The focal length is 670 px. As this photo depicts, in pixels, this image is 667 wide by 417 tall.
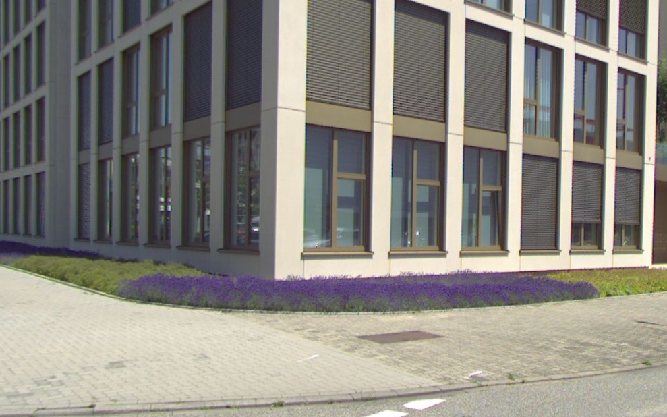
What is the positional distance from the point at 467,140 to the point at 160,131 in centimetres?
950

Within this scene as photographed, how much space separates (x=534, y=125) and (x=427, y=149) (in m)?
4.83

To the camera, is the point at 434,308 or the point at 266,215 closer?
the point at 434,308

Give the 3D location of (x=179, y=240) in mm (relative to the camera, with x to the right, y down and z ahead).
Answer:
(-4474, 922, 19984)

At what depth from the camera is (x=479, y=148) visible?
1992 cm

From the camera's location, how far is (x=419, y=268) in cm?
1805

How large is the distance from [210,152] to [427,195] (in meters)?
6.08

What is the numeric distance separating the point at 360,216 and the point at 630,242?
1337 cm

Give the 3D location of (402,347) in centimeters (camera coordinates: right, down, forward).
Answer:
(95, 183, 902)

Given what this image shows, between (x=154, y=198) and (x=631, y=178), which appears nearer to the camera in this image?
(x=154, y=198)

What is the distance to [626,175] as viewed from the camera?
2443 cm

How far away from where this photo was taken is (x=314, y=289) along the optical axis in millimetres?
12875

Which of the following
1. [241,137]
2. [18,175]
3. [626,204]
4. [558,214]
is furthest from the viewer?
[18,175]

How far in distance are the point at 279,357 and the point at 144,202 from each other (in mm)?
14946

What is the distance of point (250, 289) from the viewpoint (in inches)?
486

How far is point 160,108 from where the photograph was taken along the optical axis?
2256 cm

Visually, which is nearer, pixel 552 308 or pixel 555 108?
pixel 552 308

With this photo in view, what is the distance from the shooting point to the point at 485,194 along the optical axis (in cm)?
2053

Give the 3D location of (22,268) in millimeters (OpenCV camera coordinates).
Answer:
(-9051, 1709, 20234)

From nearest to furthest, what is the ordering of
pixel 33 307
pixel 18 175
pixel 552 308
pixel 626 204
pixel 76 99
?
pixel 33 307 → pixel 552 308 → pixel 626 204 → pixel 76 99 → pixel 18 175

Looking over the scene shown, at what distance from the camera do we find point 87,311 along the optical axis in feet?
38.7

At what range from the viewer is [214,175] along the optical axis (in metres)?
18.1

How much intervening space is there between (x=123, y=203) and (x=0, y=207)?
815 inches
